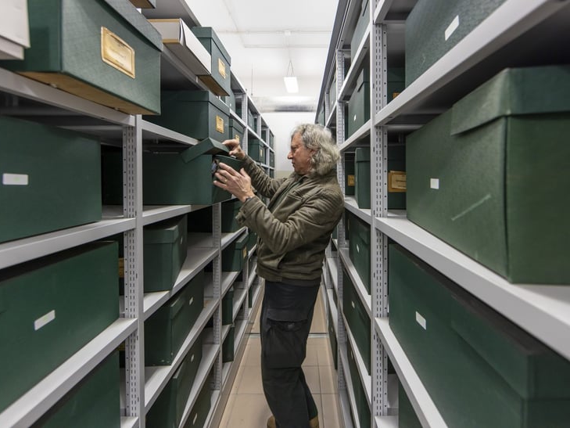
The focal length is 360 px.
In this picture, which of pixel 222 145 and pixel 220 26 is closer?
pixel 222 145

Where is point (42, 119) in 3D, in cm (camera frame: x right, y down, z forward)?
(-76, -30, 110)

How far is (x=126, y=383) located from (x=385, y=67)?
1333 mm

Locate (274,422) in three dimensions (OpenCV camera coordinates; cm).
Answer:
(-6, 120, 205)

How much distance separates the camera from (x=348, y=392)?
206 cm

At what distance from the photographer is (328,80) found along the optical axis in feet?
10.3

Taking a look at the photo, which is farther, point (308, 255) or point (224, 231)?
point (224, 231)

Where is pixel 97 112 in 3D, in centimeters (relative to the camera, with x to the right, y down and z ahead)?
(-46, -25, 86)

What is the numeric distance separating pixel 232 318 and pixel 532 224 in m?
2.37

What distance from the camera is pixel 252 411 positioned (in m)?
2.26

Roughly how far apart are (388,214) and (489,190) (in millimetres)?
792

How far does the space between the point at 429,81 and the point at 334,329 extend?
229 cm

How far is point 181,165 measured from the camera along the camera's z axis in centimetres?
152

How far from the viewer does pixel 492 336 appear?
56 centimetres

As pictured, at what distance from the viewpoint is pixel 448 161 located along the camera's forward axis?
0.74 m

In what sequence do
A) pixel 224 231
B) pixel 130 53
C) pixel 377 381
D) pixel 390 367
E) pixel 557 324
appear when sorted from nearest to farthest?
pixel 557 324
pixel 130 53
pixel 377 381
pixel 390 367
pixel 224 231

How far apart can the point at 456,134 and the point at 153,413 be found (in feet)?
4.72

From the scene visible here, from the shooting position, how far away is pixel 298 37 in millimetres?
4888

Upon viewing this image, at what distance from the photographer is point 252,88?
6.68m

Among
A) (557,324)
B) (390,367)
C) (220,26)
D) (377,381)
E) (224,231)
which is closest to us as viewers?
(557,324)

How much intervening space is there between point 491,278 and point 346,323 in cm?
167

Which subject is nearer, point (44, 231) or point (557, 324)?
point (557, 324)

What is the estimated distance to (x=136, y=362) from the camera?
1.14m
